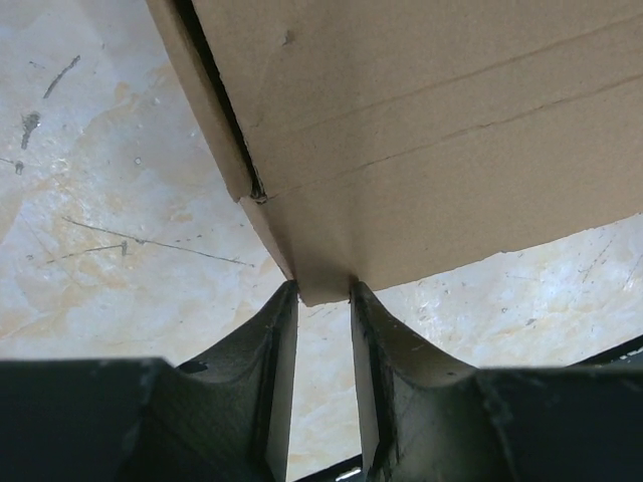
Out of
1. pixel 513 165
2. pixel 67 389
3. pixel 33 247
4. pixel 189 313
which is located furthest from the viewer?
pixel 189 313

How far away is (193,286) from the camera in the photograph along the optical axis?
186 mm

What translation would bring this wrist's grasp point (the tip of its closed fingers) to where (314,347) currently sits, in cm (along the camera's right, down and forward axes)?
(-0.8, 4.1, 7.5)

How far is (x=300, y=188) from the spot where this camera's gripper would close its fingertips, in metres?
0.047

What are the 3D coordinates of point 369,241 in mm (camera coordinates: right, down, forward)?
(15, 0, 137)

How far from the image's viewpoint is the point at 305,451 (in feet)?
0.871

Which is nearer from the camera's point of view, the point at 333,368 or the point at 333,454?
the point at 333,368

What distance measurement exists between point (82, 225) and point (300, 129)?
0.360 feet

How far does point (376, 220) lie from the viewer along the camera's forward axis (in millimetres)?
131

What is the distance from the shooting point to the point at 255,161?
0.369 feet

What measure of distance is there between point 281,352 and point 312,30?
0.078 metres

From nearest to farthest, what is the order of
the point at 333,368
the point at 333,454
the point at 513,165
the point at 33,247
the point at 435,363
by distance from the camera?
1. the point at 435,363
2. the point at 513,165
3. the point at 33,247
4. the point at 333,368
5. the point at 333,454

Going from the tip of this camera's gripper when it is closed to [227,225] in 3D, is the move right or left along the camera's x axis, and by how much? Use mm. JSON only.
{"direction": "left", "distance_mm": 45}

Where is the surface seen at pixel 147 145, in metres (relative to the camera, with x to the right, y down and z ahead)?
(-0.070, -0.038, 0.152)

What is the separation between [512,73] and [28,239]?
18.6cm

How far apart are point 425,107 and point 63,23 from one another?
0.399ft

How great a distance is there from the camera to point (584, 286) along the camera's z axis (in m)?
0.260

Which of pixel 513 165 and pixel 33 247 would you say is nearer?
pixel 513 165

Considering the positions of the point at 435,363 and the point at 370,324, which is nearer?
the point at 435,363

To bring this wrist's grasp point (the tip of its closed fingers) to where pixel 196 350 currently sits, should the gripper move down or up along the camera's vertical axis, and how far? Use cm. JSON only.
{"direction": "down", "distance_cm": 3.8}

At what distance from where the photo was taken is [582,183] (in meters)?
0.135

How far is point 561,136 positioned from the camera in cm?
12.3

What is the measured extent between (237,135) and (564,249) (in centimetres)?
21.6

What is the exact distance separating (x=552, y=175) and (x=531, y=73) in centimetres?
3.7

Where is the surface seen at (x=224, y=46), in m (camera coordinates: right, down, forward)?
(-0.024, -0.047, 0.093)

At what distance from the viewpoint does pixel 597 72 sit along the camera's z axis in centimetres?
11.2

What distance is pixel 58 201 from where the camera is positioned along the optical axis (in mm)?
154
